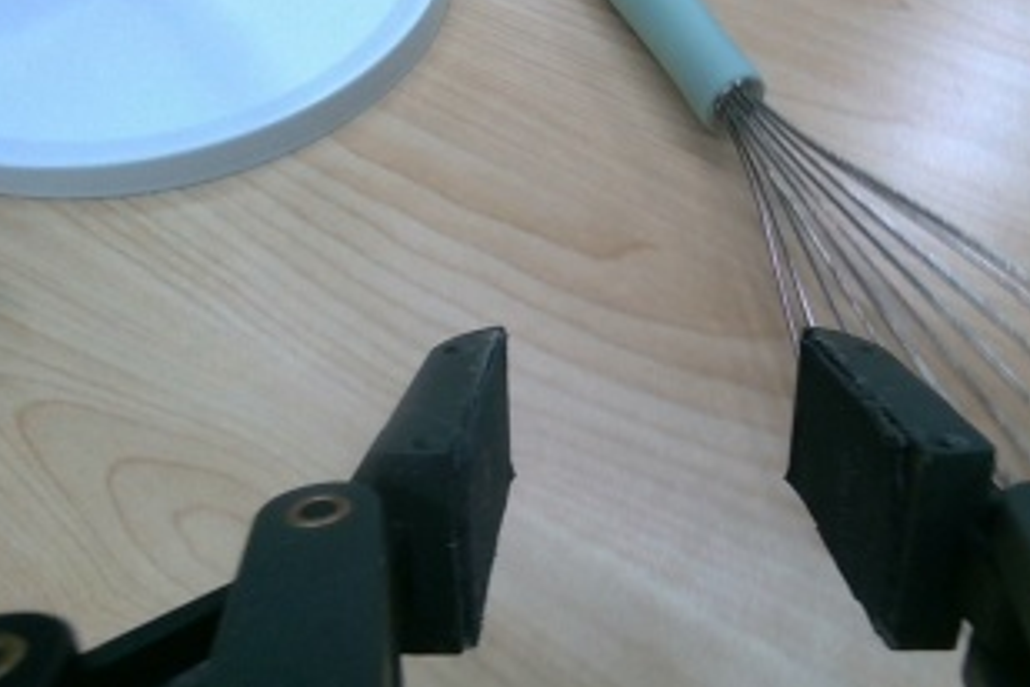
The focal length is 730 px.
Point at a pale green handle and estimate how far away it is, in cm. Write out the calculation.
Pixel: (678, 45)
Edges: (650, 47), (706, 5)
Size in pixels = sqrt((706 - 650)^2 + (47 - 5)^2) = 70 px
Physical size ≈ 2.2 cm
Depth = focal length * physical size / size in pixels = 730 * 2.2 / 70 = 22.9 cm
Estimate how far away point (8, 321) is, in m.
0.19
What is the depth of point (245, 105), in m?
0.22
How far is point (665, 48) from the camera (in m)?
0.23
